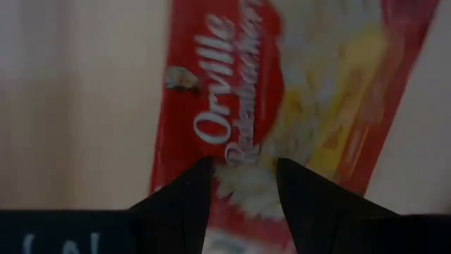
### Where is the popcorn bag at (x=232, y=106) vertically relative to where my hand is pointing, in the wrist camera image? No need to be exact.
0.03 metres up relative to the gripper axis.

